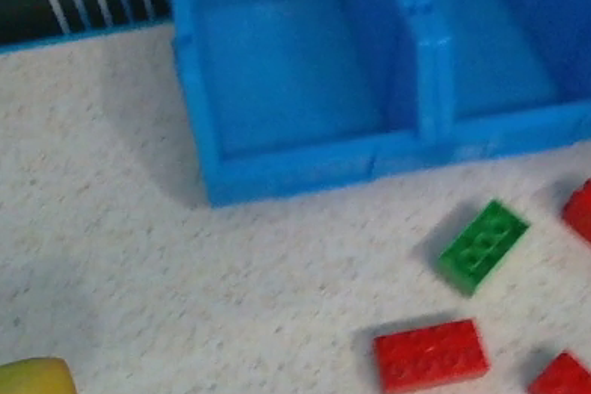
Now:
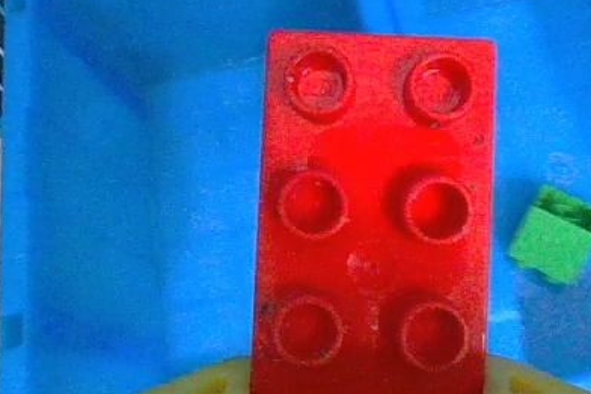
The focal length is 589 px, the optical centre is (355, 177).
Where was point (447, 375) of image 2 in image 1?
on the gripper
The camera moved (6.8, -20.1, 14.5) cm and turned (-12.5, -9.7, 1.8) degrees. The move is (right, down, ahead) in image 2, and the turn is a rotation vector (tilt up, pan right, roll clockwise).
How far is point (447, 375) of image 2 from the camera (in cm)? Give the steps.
Match in image 1: it moves with the camera, so can't triangulate
Depth by eye ~ 7.6 cm
